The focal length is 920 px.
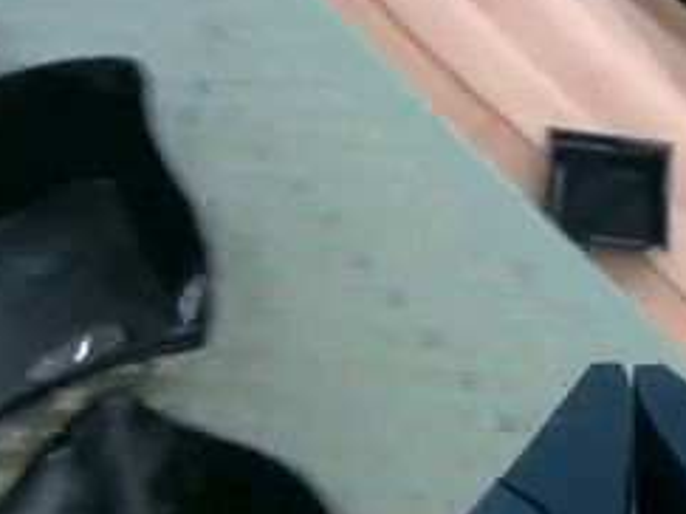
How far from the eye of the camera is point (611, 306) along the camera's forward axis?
253 millimetres

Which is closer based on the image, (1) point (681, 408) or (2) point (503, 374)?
(1) point (681, 408)

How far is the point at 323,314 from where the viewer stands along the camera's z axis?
263mm

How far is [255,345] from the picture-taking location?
260 mm

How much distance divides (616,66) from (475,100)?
7.9 centimetres

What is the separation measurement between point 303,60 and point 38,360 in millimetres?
118

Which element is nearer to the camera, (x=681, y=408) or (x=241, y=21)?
(x=681, y=408)

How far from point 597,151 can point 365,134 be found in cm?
18.9

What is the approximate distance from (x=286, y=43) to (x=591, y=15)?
249 mm

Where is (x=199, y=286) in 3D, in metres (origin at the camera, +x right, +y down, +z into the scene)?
(-0.032, 0.007, 0.231)

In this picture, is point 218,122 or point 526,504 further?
point 218,122

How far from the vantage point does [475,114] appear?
1.540ft

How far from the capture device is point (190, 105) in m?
0.30

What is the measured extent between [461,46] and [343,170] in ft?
0.77

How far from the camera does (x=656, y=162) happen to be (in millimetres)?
433

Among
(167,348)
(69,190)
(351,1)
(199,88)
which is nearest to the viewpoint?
(167,348)

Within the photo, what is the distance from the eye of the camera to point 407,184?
0.28 m

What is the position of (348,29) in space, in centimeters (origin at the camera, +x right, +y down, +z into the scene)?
(0.3, -7.4, 30.9)

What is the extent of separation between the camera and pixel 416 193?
10.92 inches

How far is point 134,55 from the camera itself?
0.31 m

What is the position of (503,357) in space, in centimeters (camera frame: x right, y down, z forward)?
(4.4, 2.7, 25.0)

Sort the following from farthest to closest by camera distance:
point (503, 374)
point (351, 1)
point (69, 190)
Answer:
1. point (351, 1)
2. point (69, 190)
3. point (503, 374)

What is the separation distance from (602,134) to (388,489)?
0.861 feet
